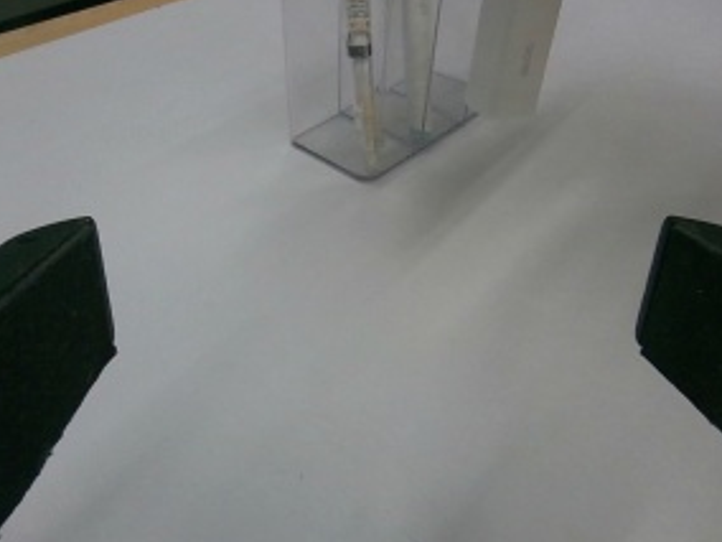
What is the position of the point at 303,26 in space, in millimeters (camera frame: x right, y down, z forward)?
(-26, -110, 244)

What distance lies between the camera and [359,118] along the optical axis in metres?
0.252

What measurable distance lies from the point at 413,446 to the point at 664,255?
114mm

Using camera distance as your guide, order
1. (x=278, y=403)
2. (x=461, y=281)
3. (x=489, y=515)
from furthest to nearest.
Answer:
1. (x=461, y=281)
2. (x=278, y=403)
3. (x=489, y=515)

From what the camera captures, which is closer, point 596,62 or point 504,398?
point 504,398

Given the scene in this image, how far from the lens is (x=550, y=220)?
0.853 ft

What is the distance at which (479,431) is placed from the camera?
180mm

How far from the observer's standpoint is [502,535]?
0.157m

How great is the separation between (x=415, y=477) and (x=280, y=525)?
42mm

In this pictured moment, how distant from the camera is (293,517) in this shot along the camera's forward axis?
0.158 m

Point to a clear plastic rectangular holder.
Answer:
(369, 87)

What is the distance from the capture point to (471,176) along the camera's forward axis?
0.284 m

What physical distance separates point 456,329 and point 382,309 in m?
0.029

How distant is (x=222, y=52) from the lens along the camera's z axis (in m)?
0.384

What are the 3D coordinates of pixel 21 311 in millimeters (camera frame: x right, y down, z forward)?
(-42, 5, 67)

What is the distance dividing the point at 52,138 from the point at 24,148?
0.016 meters

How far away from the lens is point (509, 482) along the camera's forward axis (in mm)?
168

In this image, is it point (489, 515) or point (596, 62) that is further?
point (596, 62)
